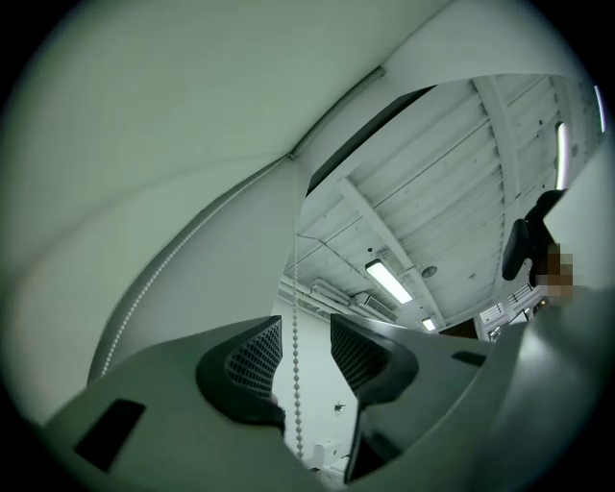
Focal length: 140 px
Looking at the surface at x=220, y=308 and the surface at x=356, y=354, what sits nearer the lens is the surface at x=356, y=354.
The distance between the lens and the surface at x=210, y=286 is 0.23m.
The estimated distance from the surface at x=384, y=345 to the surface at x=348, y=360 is 0.04m.
